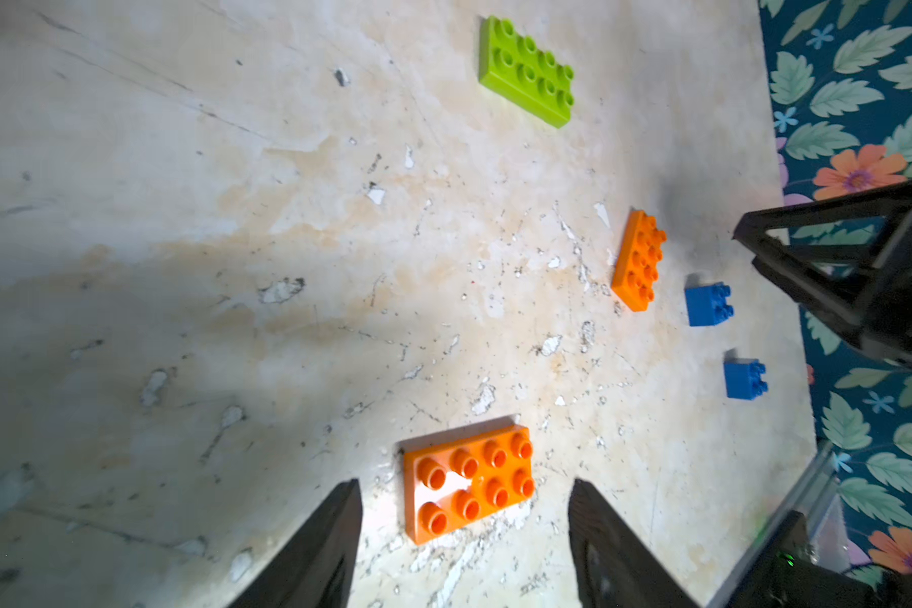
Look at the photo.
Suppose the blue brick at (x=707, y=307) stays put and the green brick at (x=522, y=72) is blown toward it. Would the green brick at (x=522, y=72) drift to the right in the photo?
yes
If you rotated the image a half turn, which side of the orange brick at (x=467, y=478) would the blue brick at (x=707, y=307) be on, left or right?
left
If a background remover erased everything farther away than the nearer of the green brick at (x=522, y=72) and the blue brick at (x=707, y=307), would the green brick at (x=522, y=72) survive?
yes
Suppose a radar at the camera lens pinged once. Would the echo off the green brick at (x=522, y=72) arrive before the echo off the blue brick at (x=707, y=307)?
yes
